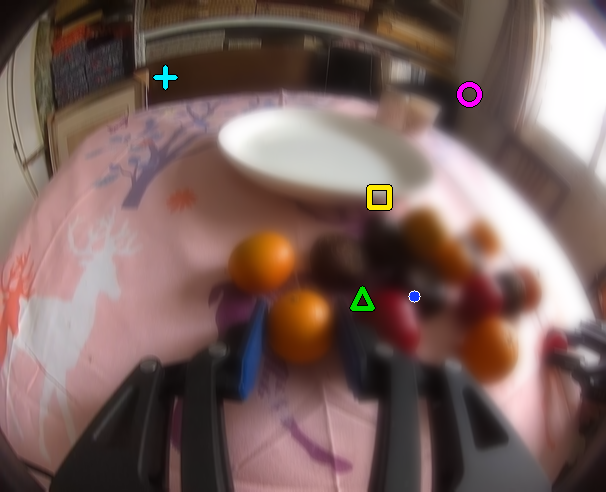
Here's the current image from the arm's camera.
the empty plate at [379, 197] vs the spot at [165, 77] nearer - The empty plate at [379, 197]
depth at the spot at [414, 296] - 0.136 m
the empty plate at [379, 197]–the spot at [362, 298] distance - 0.076 m
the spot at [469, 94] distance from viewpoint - 0.978 m
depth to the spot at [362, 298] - 0.153 m
